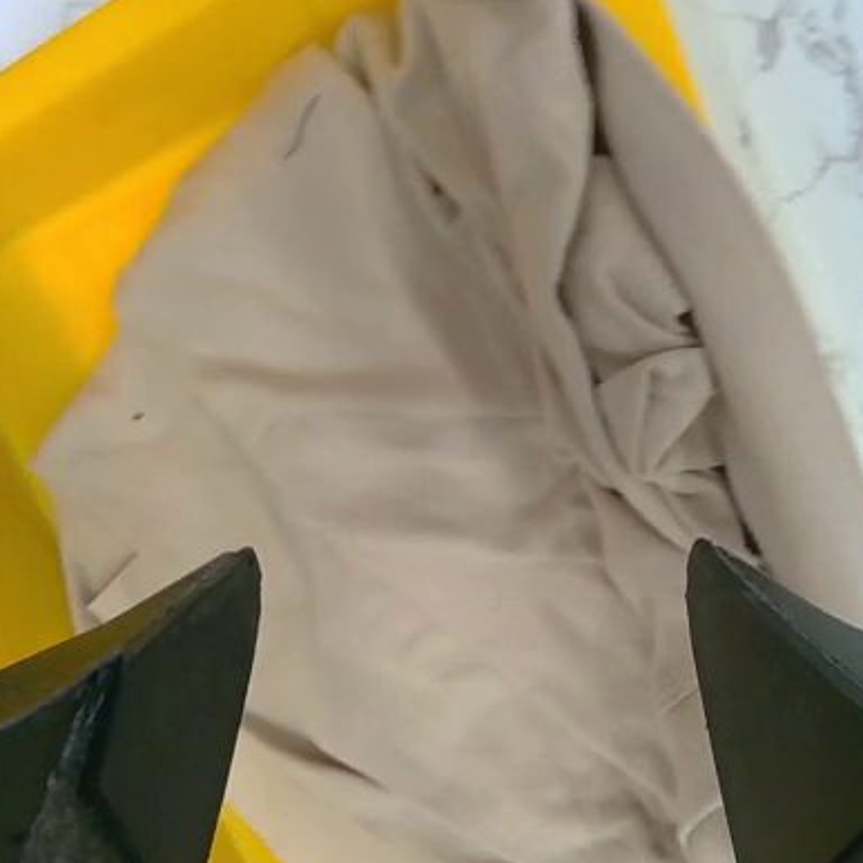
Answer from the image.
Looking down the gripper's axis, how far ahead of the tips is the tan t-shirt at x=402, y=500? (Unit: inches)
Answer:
3 in.
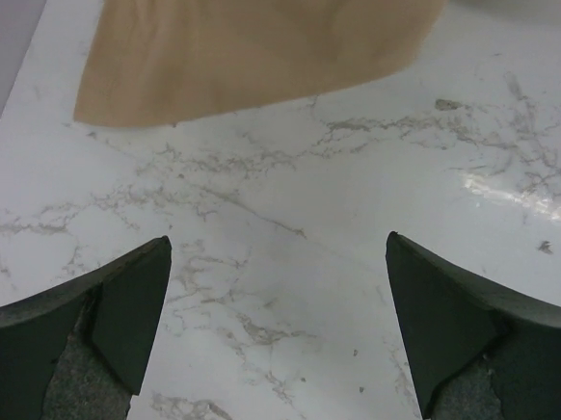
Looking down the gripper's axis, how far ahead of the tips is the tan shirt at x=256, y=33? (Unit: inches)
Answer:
7 in.
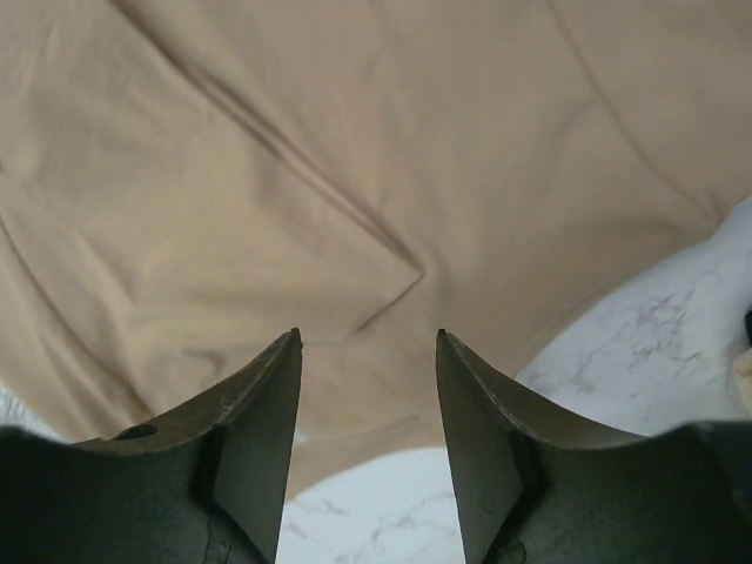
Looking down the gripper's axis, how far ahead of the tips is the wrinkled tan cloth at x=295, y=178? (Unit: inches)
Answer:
4 in.
